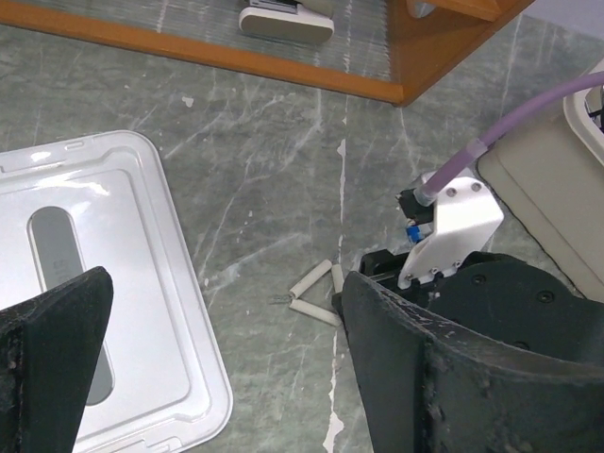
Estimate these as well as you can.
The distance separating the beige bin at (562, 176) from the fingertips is 42.7 cm.
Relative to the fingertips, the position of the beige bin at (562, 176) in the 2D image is higher.
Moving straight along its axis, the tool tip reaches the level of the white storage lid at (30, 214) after 14.9 cm.
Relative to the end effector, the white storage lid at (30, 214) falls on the left.
